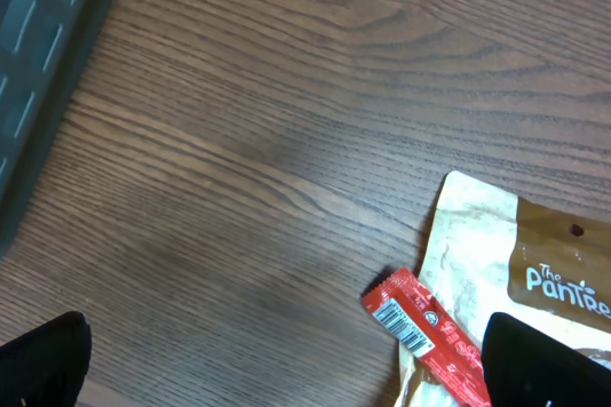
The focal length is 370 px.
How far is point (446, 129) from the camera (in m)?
0.224
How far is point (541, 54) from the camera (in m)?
0.226
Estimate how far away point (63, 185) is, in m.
0.228
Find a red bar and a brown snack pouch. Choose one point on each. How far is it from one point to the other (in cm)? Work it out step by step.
Red bar: pixel (417, 332), depth ≈ 20.2 cm
Brown snack pouch: pixel (538, 280), depth ≈ 19.7 cm
Offset in the image plane ≈ 7.0 cm
Depth offset = 20.2 − 19.7 = 0.5 cm
Distance = √(offset in the image plane² + depth offset²) = √(7.0² + 0.5²) = 7.0 cm
